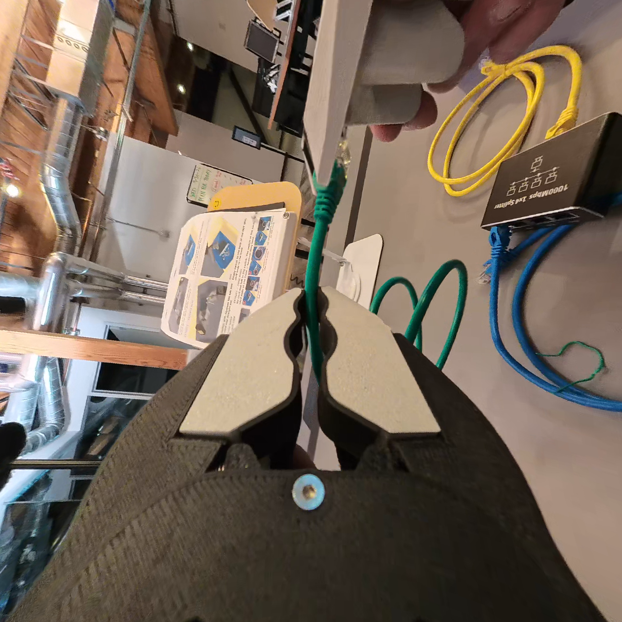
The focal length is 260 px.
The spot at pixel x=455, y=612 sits 4 cm from the camera.
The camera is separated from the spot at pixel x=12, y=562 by 313 cm.
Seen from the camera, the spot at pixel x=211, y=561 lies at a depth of 4 cm.
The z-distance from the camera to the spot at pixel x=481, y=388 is 25 cm.
